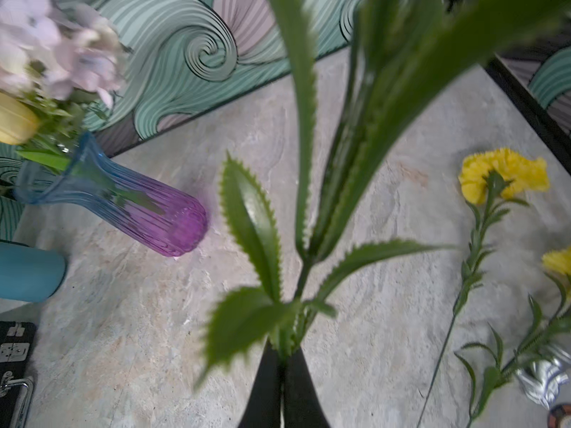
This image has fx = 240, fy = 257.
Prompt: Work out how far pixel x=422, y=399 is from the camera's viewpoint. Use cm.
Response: Roughly 26.1 centimetres from the viewpoint.

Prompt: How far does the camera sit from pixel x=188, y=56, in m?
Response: The camera is 0.506 metres from pixel x=188, y=56.

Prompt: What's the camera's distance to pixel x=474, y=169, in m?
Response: Pixel x=474, y=169 sits about 0.299 metres away.

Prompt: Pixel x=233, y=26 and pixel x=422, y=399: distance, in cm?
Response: Looks like 62.8 centimetres.

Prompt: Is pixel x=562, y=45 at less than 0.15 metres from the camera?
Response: no

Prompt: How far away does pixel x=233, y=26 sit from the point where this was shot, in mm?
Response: The depth is 476 millimetres.

